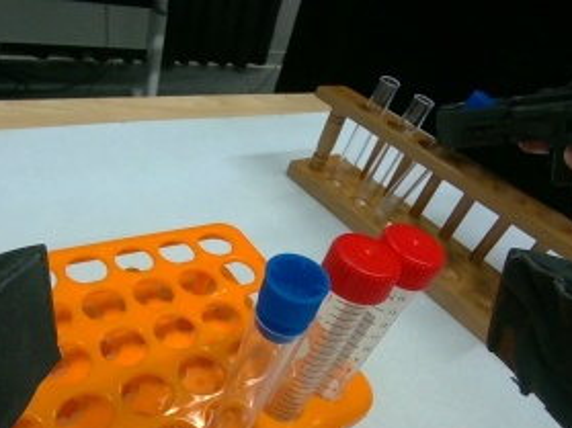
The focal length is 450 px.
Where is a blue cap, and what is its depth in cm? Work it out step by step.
Pixel: (294, 289)
Opposite edges: (279, 343), (303, 256)
Size in pixels = sqrt((303 - 279)**2 + (343 - 256)**2) = 90 px
True size ~ 2.3 cm
Distance from the camera = focal length * true size / size in pixels = 450 * 2.3 / 90 = 11.5 cm
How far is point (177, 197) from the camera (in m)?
0.344
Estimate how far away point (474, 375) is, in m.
0.272
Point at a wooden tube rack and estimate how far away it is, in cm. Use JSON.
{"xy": [464, 289], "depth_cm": 31.4}
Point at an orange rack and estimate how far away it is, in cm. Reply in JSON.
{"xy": [154, 291], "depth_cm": 20.4}
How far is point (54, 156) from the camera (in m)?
0.349
